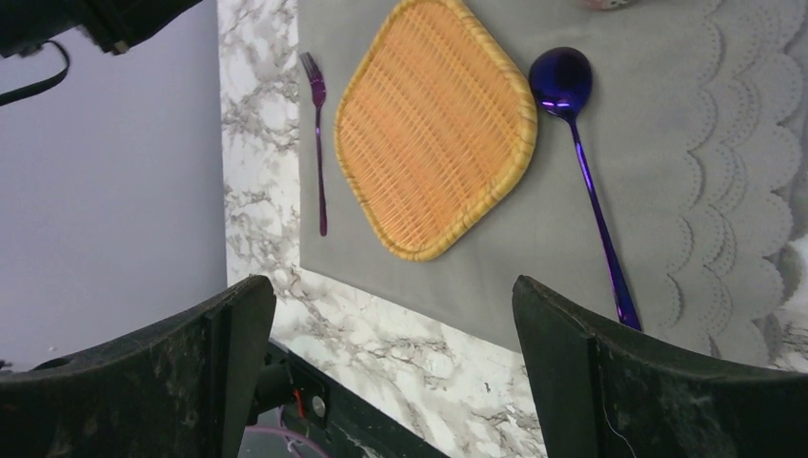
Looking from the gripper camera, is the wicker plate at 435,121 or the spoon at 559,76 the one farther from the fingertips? wicker plate
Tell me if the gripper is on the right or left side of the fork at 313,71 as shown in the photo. right
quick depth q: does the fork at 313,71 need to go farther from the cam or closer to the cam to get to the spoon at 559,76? closer
